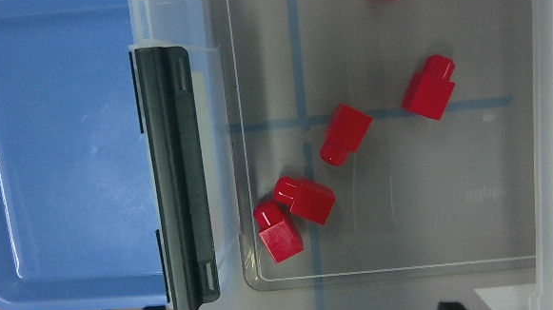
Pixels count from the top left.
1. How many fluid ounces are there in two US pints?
Two US pints equal 32 US fluid ounces.
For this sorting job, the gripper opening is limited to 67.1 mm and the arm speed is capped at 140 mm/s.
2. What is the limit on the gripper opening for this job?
The gripper opening is limited to 67.1 mm.
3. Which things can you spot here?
Red blocks, clear bin, blue tray, blue tape lines, dark handle or clip
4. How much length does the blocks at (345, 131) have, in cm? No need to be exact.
6 cm
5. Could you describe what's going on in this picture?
A clear plastic bin is seen from above with several small red pieces scattered inside it. Blue tape lines cross beneath or along its base, and a blue tray sits to the left beside a dark handle or clip.
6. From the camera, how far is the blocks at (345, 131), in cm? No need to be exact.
41 cm
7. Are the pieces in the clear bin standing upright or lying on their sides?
They are lying on their sides.
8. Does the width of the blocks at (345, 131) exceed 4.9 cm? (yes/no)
No
